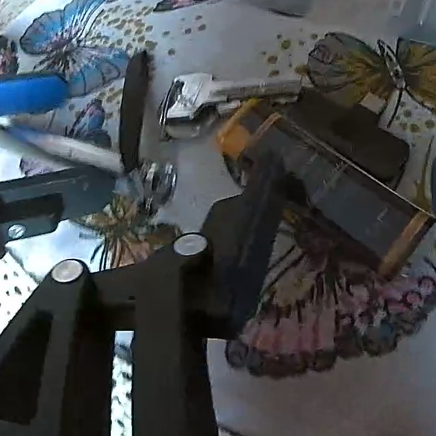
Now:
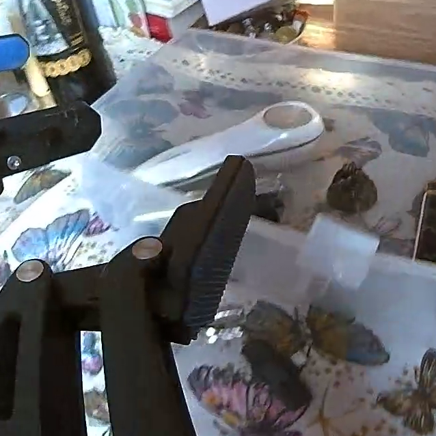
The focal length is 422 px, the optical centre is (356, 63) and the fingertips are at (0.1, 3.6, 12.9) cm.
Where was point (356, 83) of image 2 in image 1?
out of view
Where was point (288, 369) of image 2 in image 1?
[371, 124]
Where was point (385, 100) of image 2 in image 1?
out of view
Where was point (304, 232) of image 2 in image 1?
out of view
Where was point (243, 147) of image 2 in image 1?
out of view
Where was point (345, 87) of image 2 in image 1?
out of view
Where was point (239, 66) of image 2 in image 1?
out of view
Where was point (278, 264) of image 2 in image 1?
out of view
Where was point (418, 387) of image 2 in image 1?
out of view
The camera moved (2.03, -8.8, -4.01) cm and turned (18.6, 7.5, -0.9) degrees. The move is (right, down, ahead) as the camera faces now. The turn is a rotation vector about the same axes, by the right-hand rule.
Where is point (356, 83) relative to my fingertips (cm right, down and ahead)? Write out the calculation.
Same point in image 1: out of view, so can't triangulate
Depth ≈ 36.8 cm
Right of the camera = (x - centre x) * depth / focal length = (356 - 356) * 36.8 / 422 = 0.0 cm
Down from the camera = (y - centre y) * depth / focal length = (83 - 63) * 36.8 / 422 = 1.7 cm
From the fingertips = (right, down, depth) - fingertips = (0.0, 1.7, 36.8) - (0.1, 3.6, 12.9) = (-0.1, -1.9, 23.9) cm
Between the fingers? no
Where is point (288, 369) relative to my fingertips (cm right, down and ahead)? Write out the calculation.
Same point in image 1: (371, 124)
Lens distortion: too large to triangulate
Depth ≈ 16.9 cm
Right of the camera ≈ -3.4 cm
Down from the camera ≈ 15.3 cm
From the fingertips = (right, down, depth) - fingertips = (-3.4, 15.3, 16.9) - (0.1, 3.6, 12.9) = (-3.5, 11.7, 4.0) cm
Between the fingers? no
